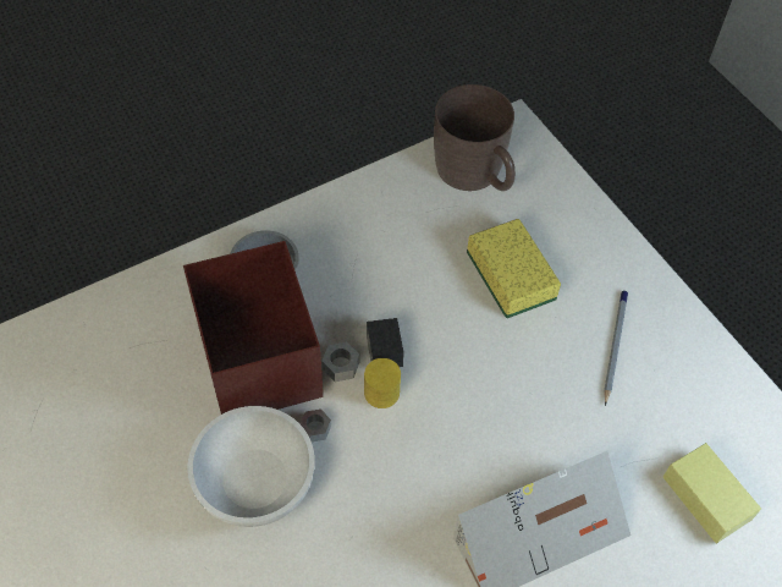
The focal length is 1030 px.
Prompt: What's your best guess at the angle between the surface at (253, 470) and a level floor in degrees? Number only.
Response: 0

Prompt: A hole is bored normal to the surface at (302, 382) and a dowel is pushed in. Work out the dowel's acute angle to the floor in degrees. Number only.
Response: 0

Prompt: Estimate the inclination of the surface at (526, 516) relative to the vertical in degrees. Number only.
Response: 48

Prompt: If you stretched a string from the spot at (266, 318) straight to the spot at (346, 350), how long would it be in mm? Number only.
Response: 93

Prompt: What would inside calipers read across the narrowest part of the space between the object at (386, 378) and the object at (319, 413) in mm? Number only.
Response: 43

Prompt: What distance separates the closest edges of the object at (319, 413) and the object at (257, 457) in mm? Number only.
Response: 11

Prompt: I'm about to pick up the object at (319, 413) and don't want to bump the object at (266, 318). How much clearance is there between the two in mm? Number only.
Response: 17

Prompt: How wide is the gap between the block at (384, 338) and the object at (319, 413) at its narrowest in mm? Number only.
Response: 68

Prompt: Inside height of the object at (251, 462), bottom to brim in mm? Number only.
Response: 35

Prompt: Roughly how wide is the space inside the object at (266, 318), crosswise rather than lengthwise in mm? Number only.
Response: 94

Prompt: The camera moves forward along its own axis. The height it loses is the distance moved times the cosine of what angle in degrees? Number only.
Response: 34

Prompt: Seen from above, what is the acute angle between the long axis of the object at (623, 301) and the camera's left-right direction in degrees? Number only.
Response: 75

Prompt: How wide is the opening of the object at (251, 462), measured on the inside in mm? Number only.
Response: 102

